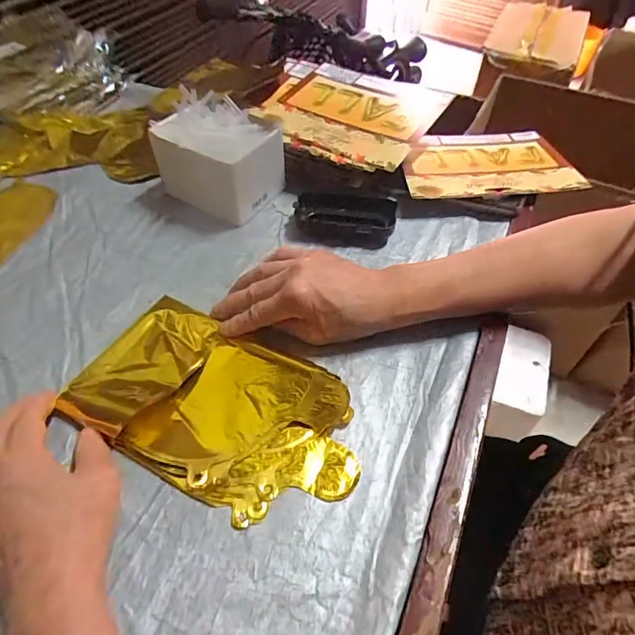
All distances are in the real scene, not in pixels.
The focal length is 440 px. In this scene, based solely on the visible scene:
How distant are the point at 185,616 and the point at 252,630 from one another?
42 millimetres

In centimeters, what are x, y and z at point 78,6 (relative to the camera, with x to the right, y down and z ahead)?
(-46.7, -60.8, 85.8)

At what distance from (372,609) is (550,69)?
1.426 metres

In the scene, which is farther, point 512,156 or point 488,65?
point 488,65

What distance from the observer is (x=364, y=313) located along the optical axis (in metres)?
0.359

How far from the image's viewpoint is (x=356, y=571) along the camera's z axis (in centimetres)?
27.6

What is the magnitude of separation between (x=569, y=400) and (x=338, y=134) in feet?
3.189

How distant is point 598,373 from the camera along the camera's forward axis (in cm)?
110.4

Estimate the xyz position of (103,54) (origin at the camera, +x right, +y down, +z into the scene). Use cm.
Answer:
(-31.5, -38.6, 64.6)

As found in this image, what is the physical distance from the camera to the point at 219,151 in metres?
0.442

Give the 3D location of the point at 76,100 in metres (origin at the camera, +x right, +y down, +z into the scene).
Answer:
(-0.348, -0.313, 0.634)

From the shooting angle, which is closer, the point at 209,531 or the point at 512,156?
the point at 209,531

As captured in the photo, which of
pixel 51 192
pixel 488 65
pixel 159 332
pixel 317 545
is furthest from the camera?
pixel 488 65

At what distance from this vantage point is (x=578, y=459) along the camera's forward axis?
29.7cm

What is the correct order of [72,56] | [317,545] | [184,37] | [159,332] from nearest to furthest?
[317,545] → [159,332] → [72,56] → [184,37]

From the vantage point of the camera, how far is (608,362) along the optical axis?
108.6cm

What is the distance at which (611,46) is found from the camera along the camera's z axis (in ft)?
4.297

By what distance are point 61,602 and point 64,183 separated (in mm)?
482

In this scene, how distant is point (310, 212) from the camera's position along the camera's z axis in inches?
19.52

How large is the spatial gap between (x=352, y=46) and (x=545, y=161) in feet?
3.184

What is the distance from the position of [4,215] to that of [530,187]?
0.598 m

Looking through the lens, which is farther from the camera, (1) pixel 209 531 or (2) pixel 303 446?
(2) pixel 303 446

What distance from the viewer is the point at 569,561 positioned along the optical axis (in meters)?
0.241
